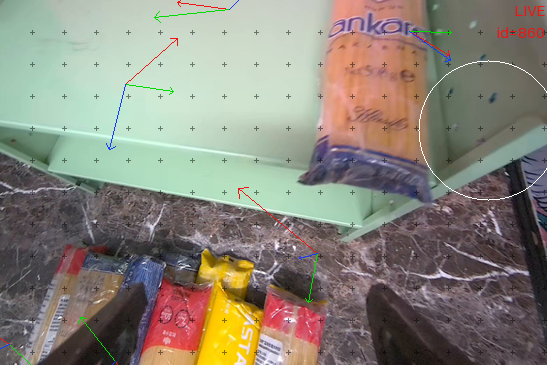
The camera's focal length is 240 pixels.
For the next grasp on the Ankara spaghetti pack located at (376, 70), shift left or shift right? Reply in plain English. Going by the photo, right.
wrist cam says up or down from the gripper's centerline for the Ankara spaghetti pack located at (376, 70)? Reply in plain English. Up from the camera's view.
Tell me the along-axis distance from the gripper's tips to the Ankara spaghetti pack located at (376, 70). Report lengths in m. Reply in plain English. 0.106 m forward.
